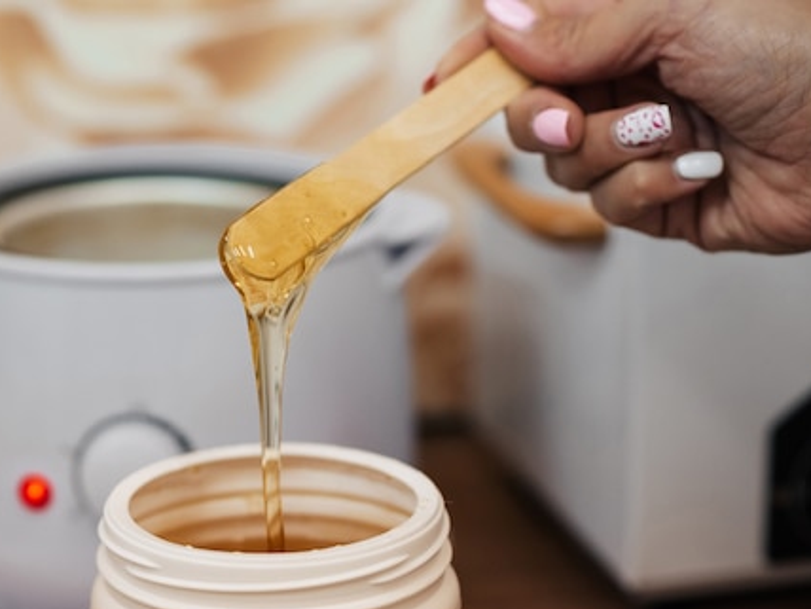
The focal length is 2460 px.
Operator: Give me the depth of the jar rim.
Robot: approximately 571mm
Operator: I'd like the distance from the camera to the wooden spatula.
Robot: approximately 631mm
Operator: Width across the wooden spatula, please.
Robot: approximately 15mm
